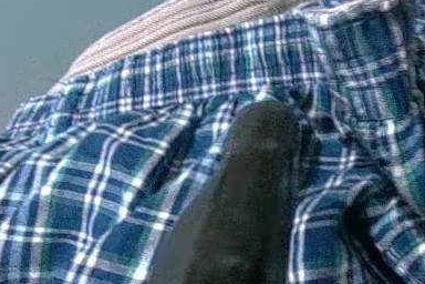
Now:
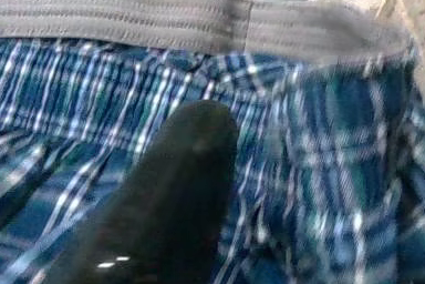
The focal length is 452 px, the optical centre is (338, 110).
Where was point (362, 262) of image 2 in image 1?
moved
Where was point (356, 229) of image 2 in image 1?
moved
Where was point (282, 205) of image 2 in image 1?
on the gripper
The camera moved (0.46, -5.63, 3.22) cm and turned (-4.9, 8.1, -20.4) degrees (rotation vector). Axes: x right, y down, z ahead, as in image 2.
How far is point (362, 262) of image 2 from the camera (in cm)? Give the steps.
Same point in image 1: it moved, so can't triangulate
Estimated depth ≈ 8.2 cm
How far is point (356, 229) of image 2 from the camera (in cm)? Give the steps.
Same point in image 1: it moved, so can't triangulate
Estimated depth ≈ 8.2 cm
